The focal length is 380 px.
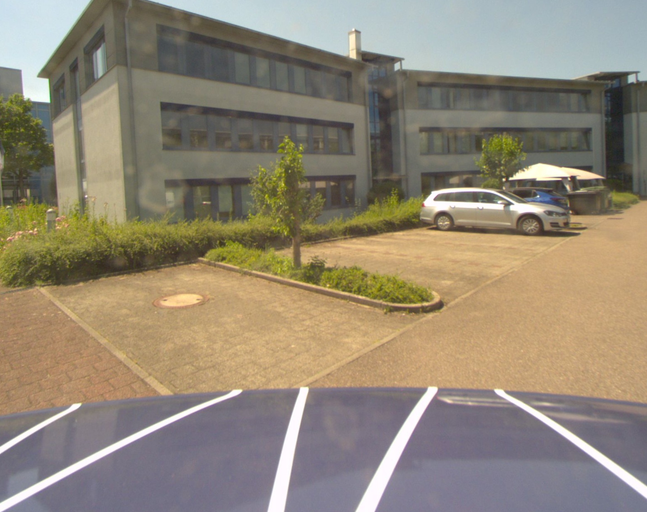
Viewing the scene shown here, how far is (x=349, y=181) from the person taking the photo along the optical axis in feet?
76.5

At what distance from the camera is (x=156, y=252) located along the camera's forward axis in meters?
7.53

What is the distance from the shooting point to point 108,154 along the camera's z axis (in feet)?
48.8

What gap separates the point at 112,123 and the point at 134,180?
250 cm

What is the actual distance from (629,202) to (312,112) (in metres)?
19.1

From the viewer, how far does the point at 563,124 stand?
30.8 m

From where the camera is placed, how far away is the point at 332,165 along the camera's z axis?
2191cm

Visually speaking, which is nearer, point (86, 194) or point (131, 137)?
point (131, 137)

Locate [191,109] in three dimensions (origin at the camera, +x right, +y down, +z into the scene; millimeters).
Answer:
(-5738, -6312, 15401)

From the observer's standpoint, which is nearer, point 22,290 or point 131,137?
point 22,290

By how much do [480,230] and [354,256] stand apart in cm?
527

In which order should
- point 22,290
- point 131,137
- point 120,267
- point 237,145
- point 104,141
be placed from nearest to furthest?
point 22,290 < point 120,267 < point 131,137 < point 104,141 < point 237,145

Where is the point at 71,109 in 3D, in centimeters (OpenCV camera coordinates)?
(-1307, -749, 1803)

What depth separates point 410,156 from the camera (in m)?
26.1

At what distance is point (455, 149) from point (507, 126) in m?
4.31

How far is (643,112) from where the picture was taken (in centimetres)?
3274

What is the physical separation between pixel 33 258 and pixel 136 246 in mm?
1675

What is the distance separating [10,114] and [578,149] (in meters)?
48.6

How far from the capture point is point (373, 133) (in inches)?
924

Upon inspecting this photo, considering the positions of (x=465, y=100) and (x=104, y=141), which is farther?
(x=465, y=100)

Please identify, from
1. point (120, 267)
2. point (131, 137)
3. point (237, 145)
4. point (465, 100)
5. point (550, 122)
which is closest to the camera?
point (120, 267)

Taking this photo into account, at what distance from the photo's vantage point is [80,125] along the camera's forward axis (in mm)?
18079

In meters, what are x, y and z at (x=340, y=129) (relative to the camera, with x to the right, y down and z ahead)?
(0.96, -7.71, 22.28)
